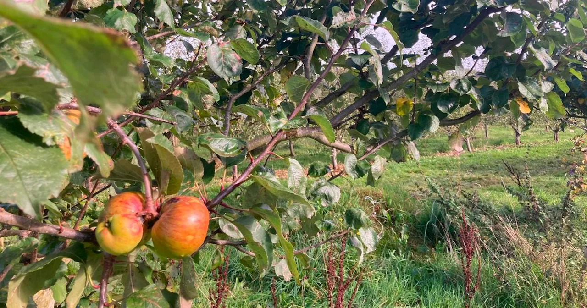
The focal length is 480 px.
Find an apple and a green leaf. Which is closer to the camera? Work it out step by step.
Apple: pixel (180, 227), depth ≈ 48.0 cm
Green leaf: pixel (41, 274), depth ≈ 56.1 cm
Depths: 48.0 < 56.1
Closer to the camera: apple
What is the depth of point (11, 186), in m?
0.349
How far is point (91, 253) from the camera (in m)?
0.566
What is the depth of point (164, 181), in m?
0.520
